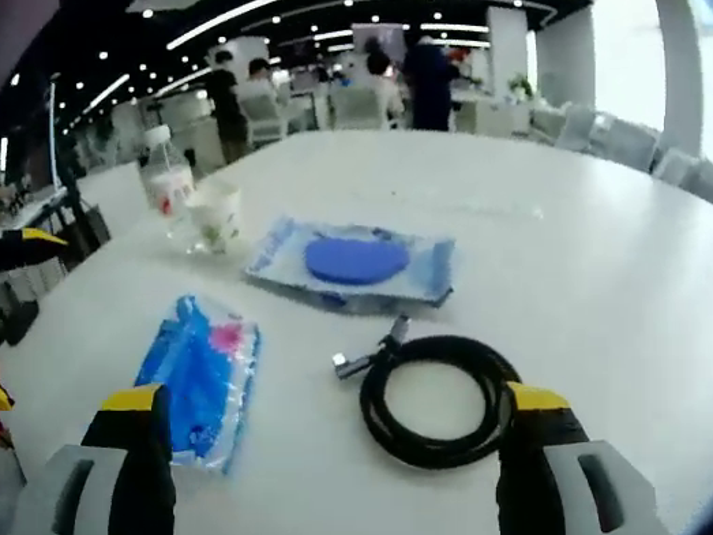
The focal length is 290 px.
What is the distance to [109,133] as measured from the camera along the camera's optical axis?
296.1 cm

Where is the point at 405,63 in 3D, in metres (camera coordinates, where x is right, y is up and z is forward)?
(0.463, 1.753, 2.028)

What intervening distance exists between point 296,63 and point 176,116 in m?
2.57

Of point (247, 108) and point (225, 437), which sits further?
point (247, 108)

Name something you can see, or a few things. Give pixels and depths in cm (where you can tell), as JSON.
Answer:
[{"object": "coiled black cable", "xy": [432, 459]}, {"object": "blue disc", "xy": [355, 264], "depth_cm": 28.2}, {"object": "round white table", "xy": [600, 227]}, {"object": "blue tissue pack", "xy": [201, 377], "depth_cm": 17.8}]

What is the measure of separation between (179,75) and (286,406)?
571.2cm

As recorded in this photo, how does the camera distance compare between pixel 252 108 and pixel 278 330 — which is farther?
pixel 252 108

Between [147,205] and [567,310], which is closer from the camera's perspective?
[567,310]

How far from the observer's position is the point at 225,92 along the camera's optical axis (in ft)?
8.77

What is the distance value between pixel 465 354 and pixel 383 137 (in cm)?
78.2

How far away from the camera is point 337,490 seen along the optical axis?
12.7cm

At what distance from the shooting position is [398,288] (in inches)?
9.82

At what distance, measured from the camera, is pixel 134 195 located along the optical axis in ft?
5.06

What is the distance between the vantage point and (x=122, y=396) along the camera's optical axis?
69 mm

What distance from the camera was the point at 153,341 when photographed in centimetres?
21.2

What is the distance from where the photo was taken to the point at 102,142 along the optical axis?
2.89 metres

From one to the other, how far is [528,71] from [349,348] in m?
5.98

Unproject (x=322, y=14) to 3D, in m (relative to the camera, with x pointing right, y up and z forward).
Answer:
(-0.502, 4.619, 3.748)
